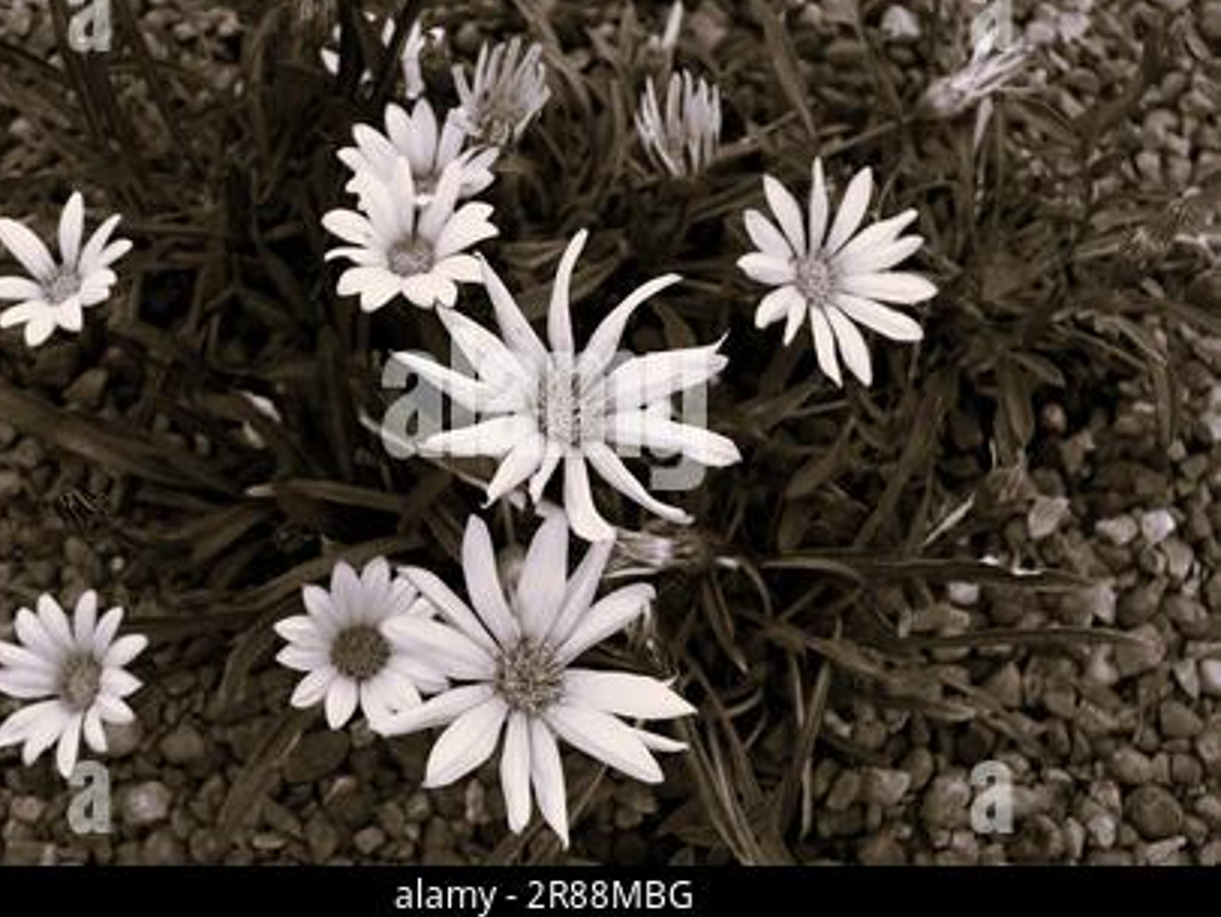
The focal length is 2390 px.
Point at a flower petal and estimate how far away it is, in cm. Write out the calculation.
Location: (485, 581)
Edges: (470, 518), (503, 641)
Apparent span = √((503 - 470)² + (641 - 518)²) = 127 px
Real span ≈ 2.6 cm
Distance = focal length · real span / apparent span = 2390 · 2.6 / 127 = 48.9 cm
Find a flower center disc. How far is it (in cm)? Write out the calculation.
Location: (560, 404)
Edges: (554, 365), (566, 446)
Apparent span = √((566 - 554)² + (446 - 365)²) = 82 px
Real span ≈ 1.8 cm
Distance = focal length · real span / apparent span = 2390 · 1.8 / 82 = 52.5 cm
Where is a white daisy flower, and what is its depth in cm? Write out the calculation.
Location: (569, 401)
Edges: (398, 353), (735, 449)
Apparent span = √((735 - 398)² + (449 - 353)²) = 350 px
Real span ≈ 7.5 cm
Distance = focal length · real span / apparent span = 2390 · 7.5 / 350 = 51.2 cm
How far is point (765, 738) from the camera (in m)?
0.626
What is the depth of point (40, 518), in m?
0.643
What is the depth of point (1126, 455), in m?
0.673
